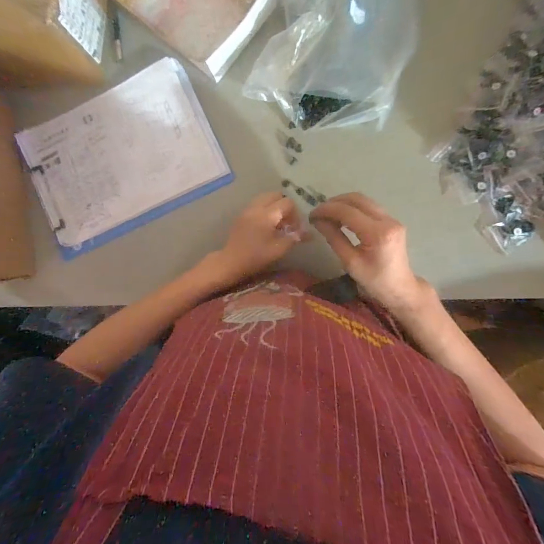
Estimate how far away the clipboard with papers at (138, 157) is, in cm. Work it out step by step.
Edges: (38, 197), (206, 116)
Actual size ≈ 30.3 cm
Size in pixels = sqrt((206 - 38)^2 + (197 - 116)^2) = 187 px
Focal length ≈ 300 px
Depth = focal length * actual size / size in pixels = 300 * 30.3 / 187 = 48.6 cm
